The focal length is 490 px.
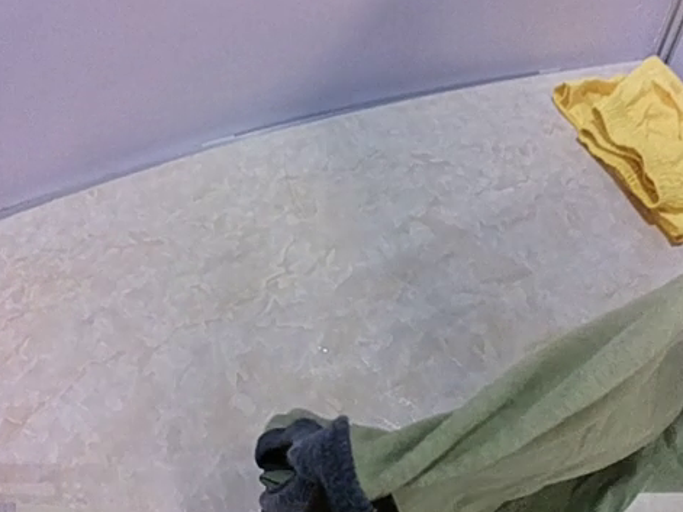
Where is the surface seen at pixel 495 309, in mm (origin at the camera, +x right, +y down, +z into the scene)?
(150, 53, 465)

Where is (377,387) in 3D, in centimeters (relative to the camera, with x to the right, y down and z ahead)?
(3.2, 11.7, 42.6)

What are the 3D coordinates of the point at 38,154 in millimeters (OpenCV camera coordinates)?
(-389, -128, 542)

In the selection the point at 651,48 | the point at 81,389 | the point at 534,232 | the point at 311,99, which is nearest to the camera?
the point at 81,389

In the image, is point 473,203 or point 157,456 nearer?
point 157,456

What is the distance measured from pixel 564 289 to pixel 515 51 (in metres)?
0.389

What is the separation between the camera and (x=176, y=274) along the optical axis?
0.501 metres

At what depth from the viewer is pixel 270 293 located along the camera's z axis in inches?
19.08

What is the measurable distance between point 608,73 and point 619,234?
35.4 cm

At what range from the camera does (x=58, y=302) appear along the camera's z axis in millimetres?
483

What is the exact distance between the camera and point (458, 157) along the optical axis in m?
0.584

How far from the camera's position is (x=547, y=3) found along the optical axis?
1.977ft

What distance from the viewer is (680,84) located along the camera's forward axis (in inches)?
24.90

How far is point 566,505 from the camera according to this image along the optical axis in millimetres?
342

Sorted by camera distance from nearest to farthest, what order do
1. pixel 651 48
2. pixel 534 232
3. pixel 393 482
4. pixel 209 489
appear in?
pixel 393 482 → pixel 209 489 → pixel 534 232 → pixel 651 48

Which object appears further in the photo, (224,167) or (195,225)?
(224,167)

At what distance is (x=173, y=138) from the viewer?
0.605 meters

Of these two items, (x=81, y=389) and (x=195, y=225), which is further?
(x=195, y=225)

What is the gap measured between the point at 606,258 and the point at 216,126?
50.3 centimetres

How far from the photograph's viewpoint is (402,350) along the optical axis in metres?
0.446

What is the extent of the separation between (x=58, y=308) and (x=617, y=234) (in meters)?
0.636

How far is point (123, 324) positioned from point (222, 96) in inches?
11.82

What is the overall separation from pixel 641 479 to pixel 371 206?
389mm
